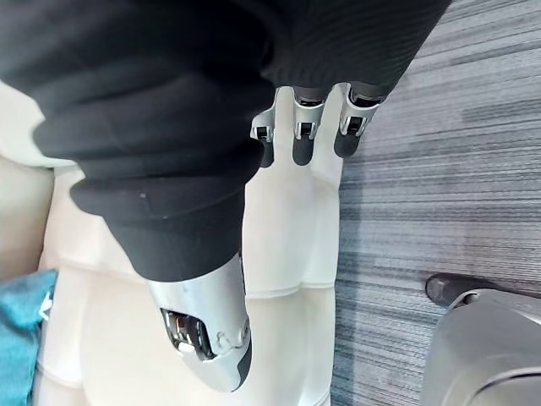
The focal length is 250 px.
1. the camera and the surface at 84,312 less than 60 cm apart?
Yes
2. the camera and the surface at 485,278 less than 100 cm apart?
Yes
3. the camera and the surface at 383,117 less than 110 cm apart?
Yes
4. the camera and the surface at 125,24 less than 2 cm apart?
No
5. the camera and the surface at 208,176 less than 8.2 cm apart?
Yes
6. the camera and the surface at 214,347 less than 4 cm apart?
No
